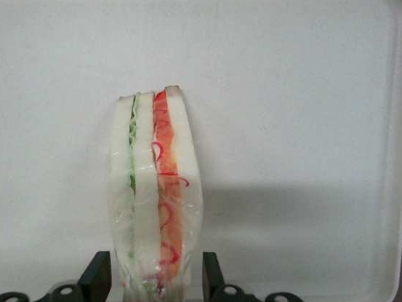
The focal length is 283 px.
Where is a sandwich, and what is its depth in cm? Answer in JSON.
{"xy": [155, 192], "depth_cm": 15.7}
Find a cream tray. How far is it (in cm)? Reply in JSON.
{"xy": [293, 104], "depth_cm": 21.6}
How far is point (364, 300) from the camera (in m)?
0.237
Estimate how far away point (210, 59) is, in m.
0.211
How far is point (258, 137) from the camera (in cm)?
21.9
